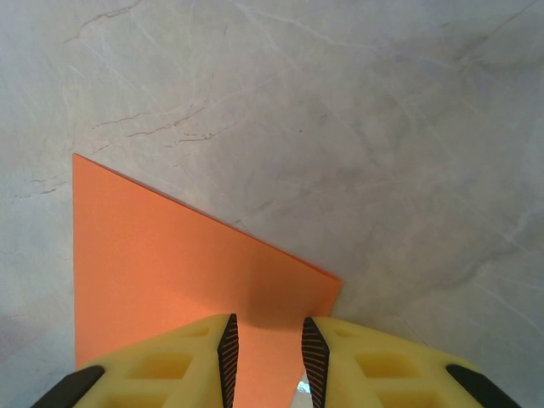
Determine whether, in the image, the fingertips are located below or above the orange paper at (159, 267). Below.
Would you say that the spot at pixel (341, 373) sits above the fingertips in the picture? No.
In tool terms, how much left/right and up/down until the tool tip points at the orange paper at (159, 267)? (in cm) 3.7 centimetres left and 0.6 centimetres up.
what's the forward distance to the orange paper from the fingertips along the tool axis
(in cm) 2.1 centimetres.
